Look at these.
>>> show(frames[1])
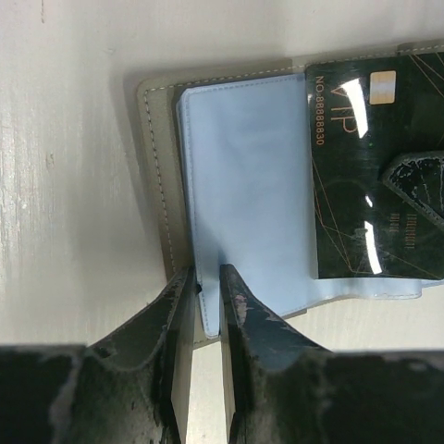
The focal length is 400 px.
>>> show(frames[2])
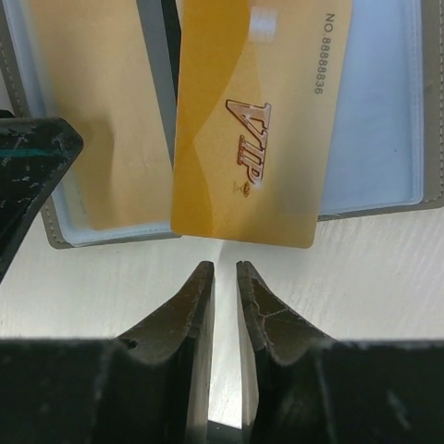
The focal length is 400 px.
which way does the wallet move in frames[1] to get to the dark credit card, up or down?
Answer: Up.
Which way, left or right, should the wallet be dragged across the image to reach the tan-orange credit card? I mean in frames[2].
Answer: Right.
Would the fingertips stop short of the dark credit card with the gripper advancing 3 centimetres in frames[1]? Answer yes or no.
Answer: Yes.
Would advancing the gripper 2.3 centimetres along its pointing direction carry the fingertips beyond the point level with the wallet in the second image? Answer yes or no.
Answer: No.
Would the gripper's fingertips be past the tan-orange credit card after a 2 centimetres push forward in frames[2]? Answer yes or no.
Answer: No.
